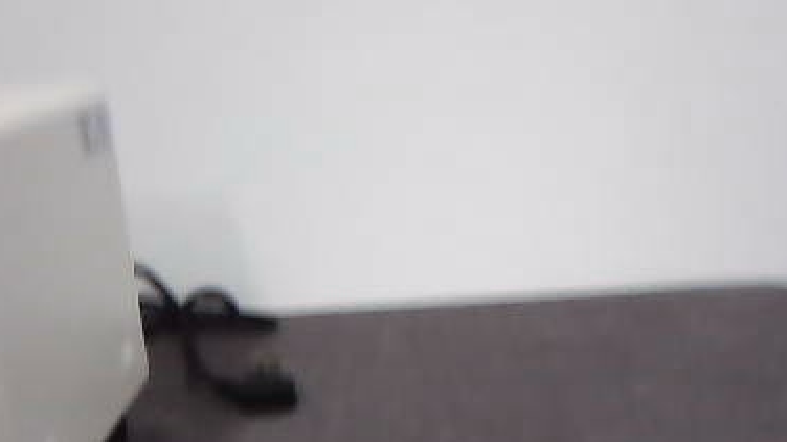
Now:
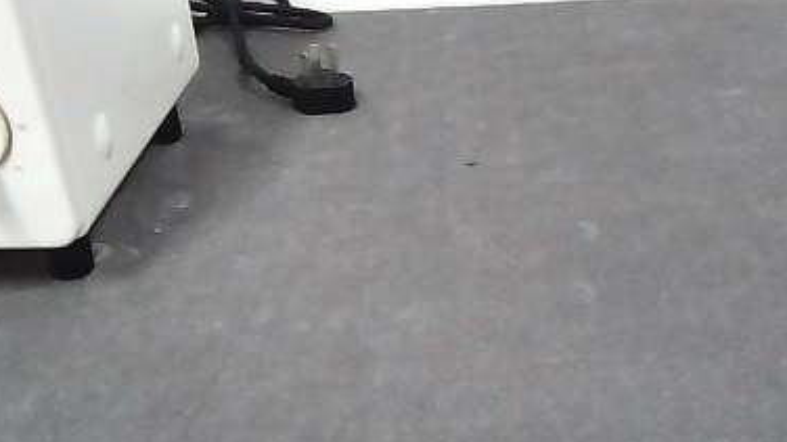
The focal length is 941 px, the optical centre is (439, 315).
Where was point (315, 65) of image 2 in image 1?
[258, 369]
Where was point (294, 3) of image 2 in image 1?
[241, 308]
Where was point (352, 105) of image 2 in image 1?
[293, 405]
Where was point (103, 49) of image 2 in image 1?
[58, 378]
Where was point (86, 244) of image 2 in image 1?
out of view
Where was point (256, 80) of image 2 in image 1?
[203, 383]
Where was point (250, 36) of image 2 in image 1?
[199, 339]
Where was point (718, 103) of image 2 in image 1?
[632, 397]
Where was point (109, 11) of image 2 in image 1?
[66, 343]
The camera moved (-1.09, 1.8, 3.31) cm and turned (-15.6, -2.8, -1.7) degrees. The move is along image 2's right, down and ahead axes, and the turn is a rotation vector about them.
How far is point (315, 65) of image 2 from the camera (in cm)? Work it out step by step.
Match in image 1: (258, 369)
Lens distortion: small
With the camera's turn undone = (258, 369) rotated by (15.6, 2.8, 1.7) degrees = (304, 105)
Shift in y = 105 − 65 = 40 px
Pixels from centre = 105 − 315 = -210 px
Depth = (focal length × move down − pixels from centre × move ahead) ÷ shift = (941 × 1.8 − (-210) × 3.31) ÷ 40 = (1693.8 − (-695.1)) ÷ 40 = 2388.9 ÷ 40 = 59.7 cm
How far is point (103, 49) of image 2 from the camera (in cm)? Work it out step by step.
Match in image 1: (58, 378)
Lens distortion: small
With the camera's turn undone = (58, 378) rotated by (15.6, 2.8, 1.7) degrees = (106, 109)
Shift in y = 109 − 49 = 60 px
Pixels from centre = 109 − 315 = -206 px
Depth = (focal length × move down − pixels from centre × move ahead) ÷ shift = (941 × 1.8 − (-206) × 3.31) ÷ 60 = (1693.8 − (-681.86)) ÷ 60 = 2375.66 ÷ 60 = 39.6 cm
